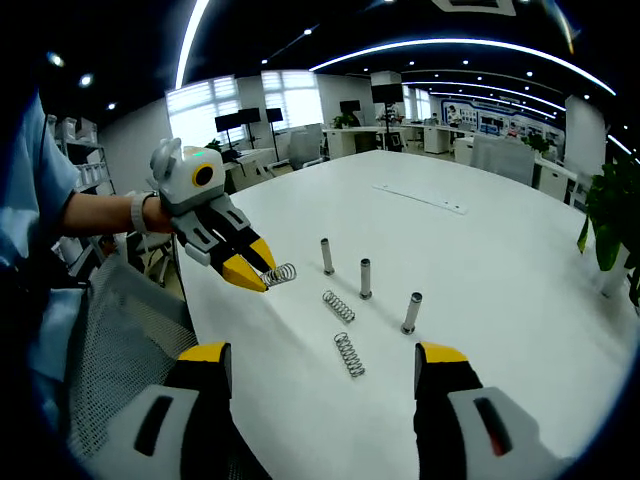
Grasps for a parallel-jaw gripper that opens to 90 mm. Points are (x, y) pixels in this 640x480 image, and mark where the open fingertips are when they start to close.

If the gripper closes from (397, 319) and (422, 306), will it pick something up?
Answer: Yes

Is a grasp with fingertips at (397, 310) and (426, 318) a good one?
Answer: Yes

